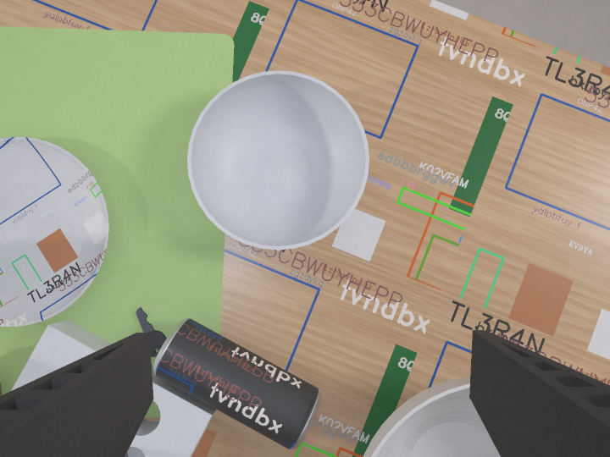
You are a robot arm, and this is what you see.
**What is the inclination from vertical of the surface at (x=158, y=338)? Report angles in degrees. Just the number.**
89

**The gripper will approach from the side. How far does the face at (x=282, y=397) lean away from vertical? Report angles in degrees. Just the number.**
61

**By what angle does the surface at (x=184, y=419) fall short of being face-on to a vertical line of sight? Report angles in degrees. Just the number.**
0

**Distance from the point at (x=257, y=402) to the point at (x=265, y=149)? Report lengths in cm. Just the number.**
21.9

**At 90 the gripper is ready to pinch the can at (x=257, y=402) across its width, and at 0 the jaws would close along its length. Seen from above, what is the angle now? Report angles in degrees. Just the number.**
29

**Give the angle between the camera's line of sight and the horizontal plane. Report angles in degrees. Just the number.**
86

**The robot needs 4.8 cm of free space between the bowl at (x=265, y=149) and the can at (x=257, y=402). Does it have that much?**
Yep

